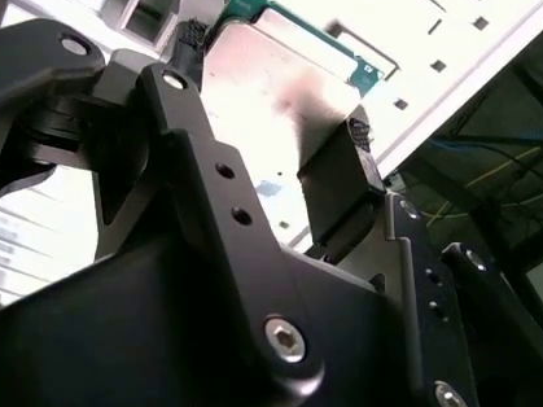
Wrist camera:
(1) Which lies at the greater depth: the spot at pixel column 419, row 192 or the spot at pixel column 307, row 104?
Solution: spot at pixel column 419, row 192
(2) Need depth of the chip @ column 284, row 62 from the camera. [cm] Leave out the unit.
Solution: 14.7
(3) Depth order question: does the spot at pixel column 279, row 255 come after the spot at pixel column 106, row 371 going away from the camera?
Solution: yep
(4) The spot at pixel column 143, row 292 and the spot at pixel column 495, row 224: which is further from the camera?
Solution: spot at pixel column 495, row 224
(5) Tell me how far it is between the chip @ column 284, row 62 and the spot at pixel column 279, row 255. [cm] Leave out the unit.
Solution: 8.1
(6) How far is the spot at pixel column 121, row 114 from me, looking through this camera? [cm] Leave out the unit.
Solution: 10.6
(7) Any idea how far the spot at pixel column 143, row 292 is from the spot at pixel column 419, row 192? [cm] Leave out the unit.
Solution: 158.6
